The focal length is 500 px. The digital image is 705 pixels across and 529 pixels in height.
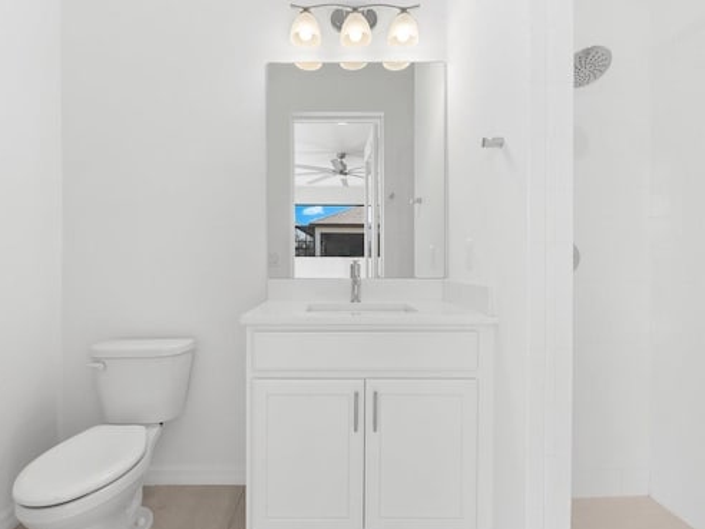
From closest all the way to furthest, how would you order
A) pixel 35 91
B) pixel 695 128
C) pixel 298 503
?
1. pixel 695 128
2. pixel 298 503
3. pixel 35 91

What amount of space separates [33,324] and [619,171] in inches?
89.2

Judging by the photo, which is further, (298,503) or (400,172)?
(400,172)

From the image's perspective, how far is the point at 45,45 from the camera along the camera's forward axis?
2177 millimetres

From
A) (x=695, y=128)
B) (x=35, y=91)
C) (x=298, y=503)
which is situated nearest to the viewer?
(x=695, y=128)

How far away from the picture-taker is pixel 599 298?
1.27 metres

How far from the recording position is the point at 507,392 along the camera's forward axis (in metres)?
1.55

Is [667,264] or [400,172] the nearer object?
[667,264]

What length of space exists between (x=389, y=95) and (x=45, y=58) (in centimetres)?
156

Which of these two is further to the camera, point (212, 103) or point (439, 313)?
point (212, 103)

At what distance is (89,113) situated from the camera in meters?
2.29

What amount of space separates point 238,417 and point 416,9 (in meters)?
2.09

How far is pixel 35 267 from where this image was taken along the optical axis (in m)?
2.12

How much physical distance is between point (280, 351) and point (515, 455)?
80 cm

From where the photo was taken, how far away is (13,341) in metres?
1.99

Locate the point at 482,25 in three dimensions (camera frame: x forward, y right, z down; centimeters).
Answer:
(179, 46, -85)

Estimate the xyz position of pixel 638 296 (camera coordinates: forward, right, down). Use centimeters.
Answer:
(116, 65, 7)

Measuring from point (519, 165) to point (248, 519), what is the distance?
1.45 m

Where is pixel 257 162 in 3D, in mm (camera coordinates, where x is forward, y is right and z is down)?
(2333, -451, -479)

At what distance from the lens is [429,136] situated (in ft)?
7.75

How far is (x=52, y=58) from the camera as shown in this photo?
7.30 ft

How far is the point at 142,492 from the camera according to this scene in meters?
2.22

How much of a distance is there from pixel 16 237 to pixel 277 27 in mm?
1465
